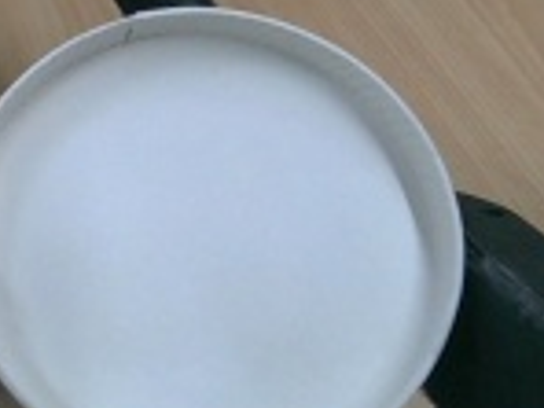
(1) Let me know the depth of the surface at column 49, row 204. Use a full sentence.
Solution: The surface at column 49, row 204 sits 8cm from the camera.
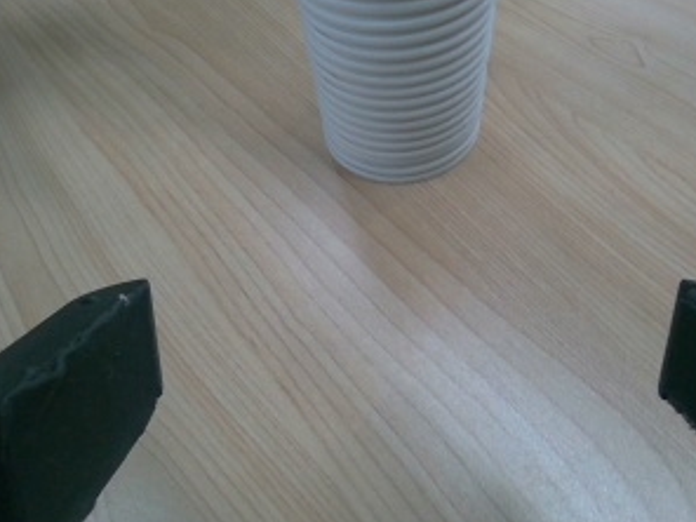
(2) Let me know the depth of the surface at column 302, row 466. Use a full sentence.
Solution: The surface at column 302, row 466 sits 17cm from the camera.
